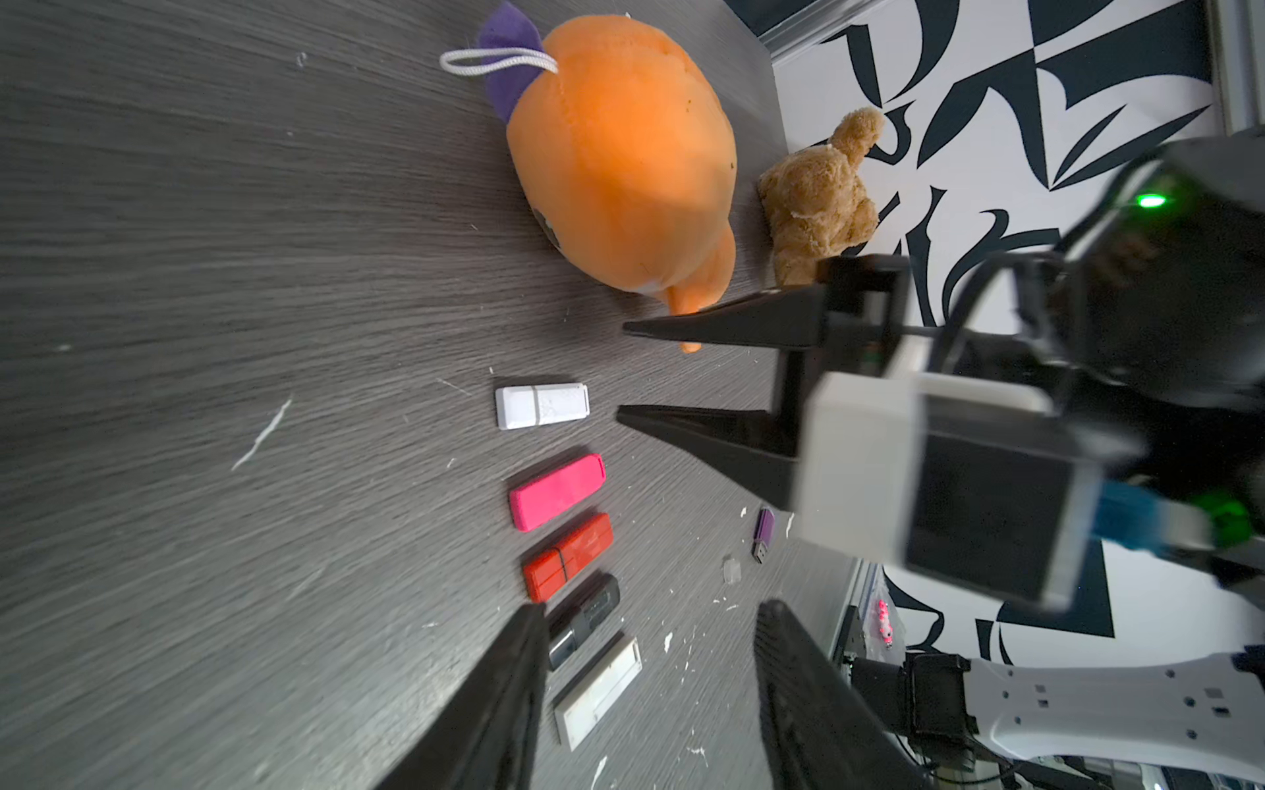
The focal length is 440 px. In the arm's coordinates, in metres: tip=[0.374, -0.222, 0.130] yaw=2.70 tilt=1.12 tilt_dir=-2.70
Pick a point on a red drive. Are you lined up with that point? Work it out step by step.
Red drive: pixel (577, 550)
Where the gripper would land, going straight down: (398, 589)
Error right in the picture ≈ 0.083 m
Error up in the picture ≈ 0.009 m
Picture right, in the arm's axes = (cos(yaw), sin(yaw)) = (cos(2.70), sin(2.70)) = (-0.904, 0.427)
Picture up, in the arm's axes = (-sin(yaw), cos(yaw)) = (-0.427, -0.904)
Move = error right * picture right + error up * picture up = 0.083 * (-0.904, 0.427) + 0.009 * (-0.427, -0.904) = (-0.079, 0.027) m
New position = tip + move = (0.374, -0.222) + (-0.079, 0.027) = (0.295, -0.195) m
Distance to move = sqrt((-0.079)^2 + 0.027^2) = 0.083 m
Lined up (within 0.02 m)? 0.083 >= 0.02, so no
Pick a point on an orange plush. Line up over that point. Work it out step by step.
Orange plush: pixel (617, 127)
Where the gripper would land, going straight down: (398, 589)
Error right in the picture ≈ 0.021 m
Error up in the picture ≈ 0.160 m
Picture right, in the arm's axes = (cos(yaw), sin(yaw)) = (cos(2.70), sin(2.70)) = (-0.904, 0.427)
Picture up, in the arm's axes = (-sin(yaw), cos(yaw)) = (-0.427, -0.904)
Move = error right * picture right + error up * picture up = 0.021 * (-0.904, 0.427) + 0.160 * (-0.427, -0.904) = (-0.087, -0.136) m
New position = tip + move = (0.374, -0.222) + (-0.087, -0.136) = (0.287, -0.358) m
Distance to move = sqrt((-0.087)^2 + (-0.136)^2) = 0.161 m
Lined up before moving (within 0.02 m)? 0.161 >= 0.02, so no
